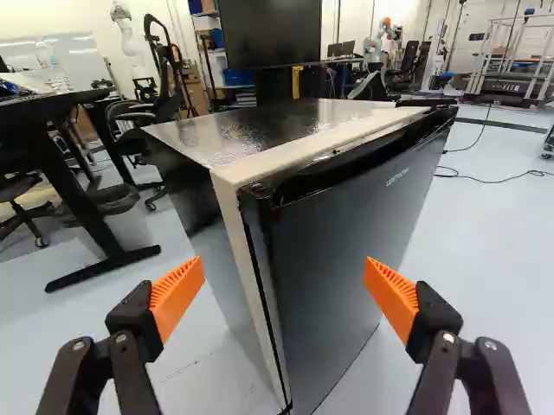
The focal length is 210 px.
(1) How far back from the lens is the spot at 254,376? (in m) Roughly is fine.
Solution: Roughly 0.71 m
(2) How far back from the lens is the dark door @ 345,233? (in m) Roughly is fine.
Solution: Roughly 0.26 m
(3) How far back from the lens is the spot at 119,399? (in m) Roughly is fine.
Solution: Roughly 0.08 m
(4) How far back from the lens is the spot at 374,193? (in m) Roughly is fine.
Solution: Roughly 0.27 m
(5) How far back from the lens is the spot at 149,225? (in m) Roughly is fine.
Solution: Roughly 1.52 m
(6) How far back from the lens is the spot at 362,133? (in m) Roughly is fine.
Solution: Roughly 0.26 m
